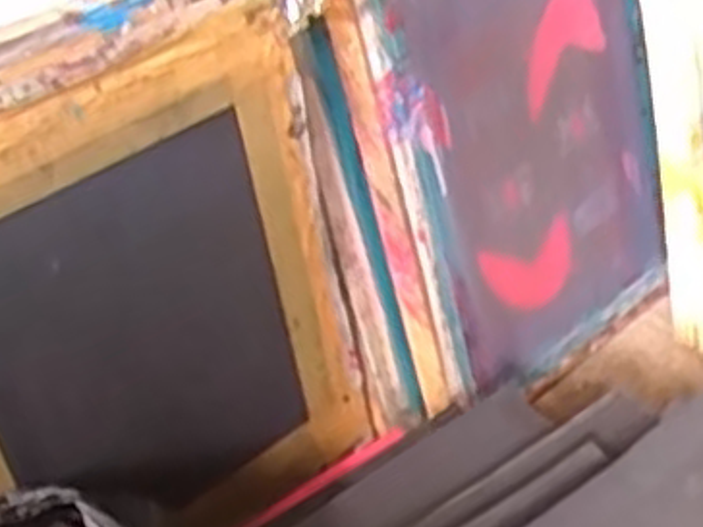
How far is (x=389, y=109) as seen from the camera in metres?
0.885

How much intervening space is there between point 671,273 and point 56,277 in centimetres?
59.1

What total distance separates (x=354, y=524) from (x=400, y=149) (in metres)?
0.287

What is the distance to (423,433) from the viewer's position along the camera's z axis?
92.8 centimetres

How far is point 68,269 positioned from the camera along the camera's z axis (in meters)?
0.776

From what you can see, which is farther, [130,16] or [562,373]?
[562,373]

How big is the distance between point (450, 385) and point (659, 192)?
0.286m

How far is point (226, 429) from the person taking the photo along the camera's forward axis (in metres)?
0.929

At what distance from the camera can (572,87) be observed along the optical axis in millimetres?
1010

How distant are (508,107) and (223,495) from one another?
398 millimetres

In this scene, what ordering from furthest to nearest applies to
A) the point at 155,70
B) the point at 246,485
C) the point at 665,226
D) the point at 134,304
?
the point at 665,226, the point at 246,485, the point at 134,304, the point at 155,70

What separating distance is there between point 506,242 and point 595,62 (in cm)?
18.1

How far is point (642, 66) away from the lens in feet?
3.487

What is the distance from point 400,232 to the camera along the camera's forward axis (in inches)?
36.93

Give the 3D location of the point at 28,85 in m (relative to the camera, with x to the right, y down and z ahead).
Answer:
(-0.200, -0.110, 0.715)

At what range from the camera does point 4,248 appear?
737mm

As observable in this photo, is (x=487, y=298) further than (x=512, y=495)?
Yes

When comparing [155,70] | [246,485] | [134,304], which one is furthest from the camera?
[246,485]

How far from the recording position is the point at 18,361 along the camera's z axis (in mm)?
785

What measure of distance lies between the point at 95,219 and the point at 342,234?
9.08 inches

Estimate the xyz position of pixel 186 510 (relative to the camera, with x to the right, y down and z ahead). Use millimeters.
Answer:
(-127, 190, 901)

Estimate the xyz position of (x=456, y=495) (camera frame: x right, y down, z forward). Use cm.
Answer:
(7.9, 17.2, 86.4)
